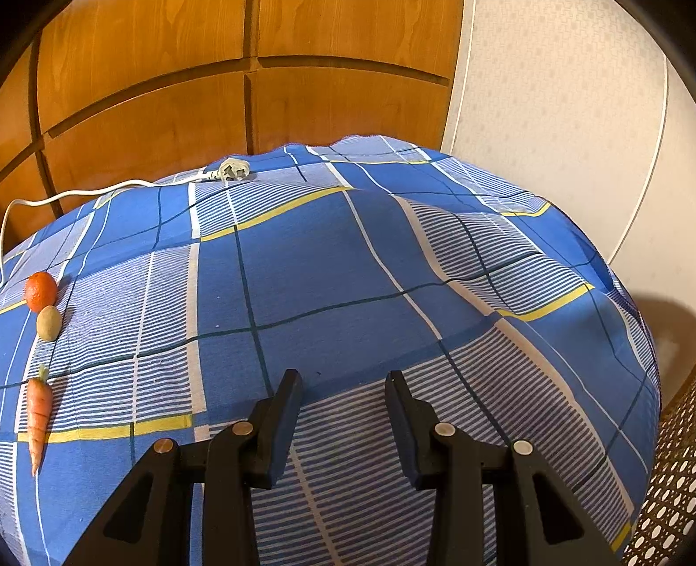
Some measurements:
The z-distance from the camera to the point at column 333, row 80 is 0.355 m.
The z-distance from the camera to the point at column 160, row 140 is 0.298 m.
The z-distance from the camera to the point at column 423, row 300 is 0.170 m.
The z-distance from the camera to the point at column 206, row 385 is 0.114 m.
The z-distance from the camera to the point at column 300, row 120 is 0.384 m.
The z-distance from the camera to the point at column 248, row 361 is 0.127 m.
